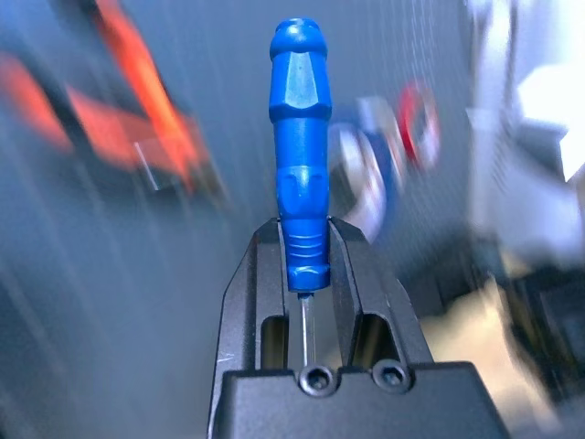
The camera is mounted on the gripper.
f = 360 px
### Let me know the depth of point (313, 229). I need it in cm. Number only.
12.1

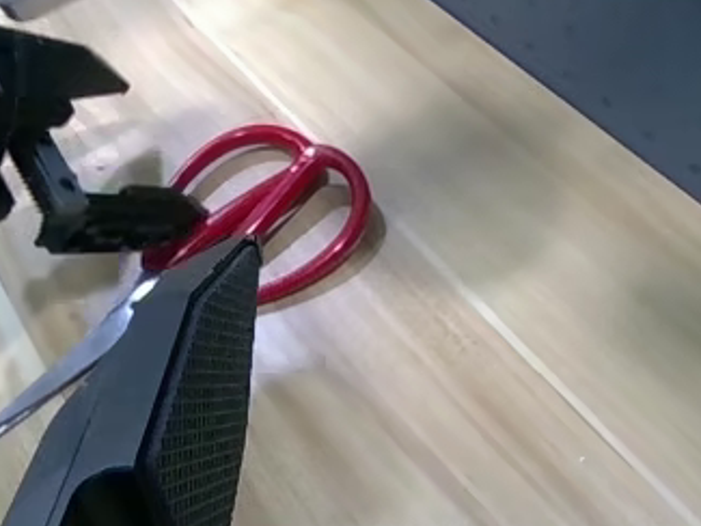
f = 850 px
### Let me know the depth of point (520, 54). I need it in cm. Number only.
36.2

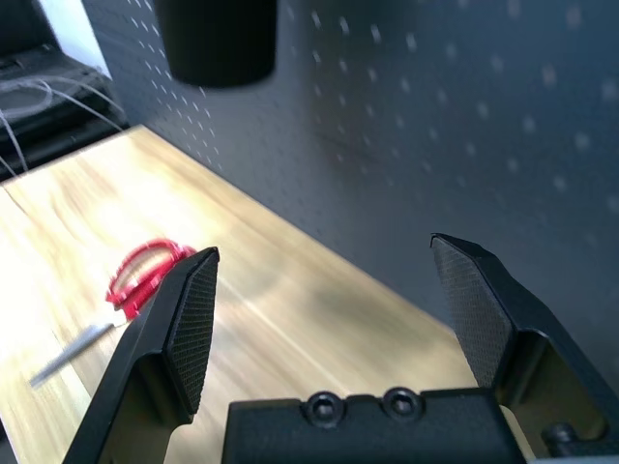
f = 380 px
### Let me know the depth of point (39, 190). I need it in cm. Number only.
45.3

